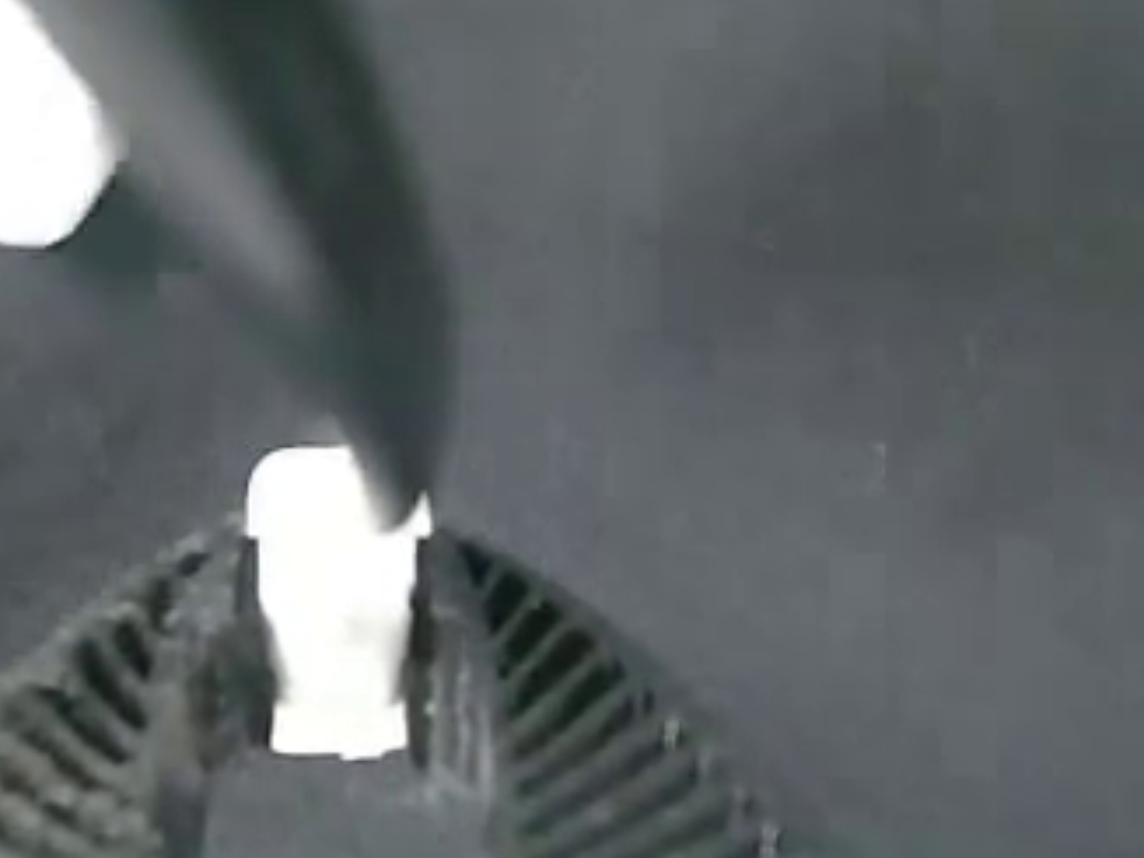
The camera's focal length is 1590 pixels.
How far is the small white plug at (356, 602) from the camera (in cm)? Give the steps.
Real span ≈ 1.2 cm
Edge pixels: (260, 602), (411, 602)
Span in the image = 411 − 260 = 151 px
Distance = focal length × real span ÷ span in the image = 1590 × 1.2 ÷ 151 = 12.6 cm
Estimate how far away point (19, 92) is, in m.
0.182
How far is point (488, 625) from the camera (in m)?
0.120
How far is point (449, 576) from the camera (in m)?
0.125
